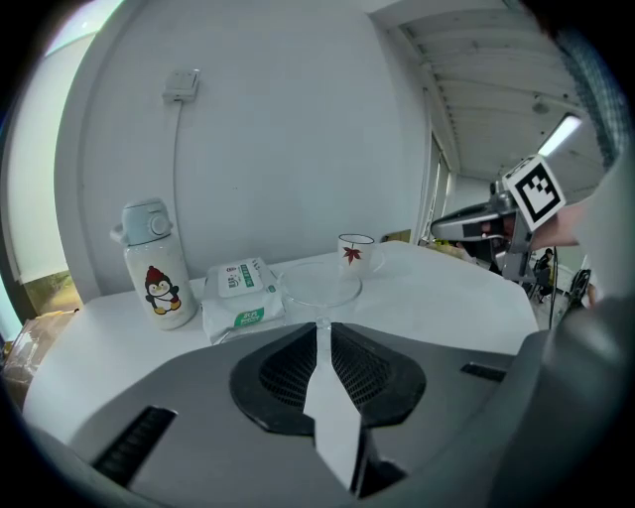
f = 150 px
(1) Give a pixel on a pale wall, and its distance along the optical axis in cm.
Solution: (297, 119), 40.6 cm
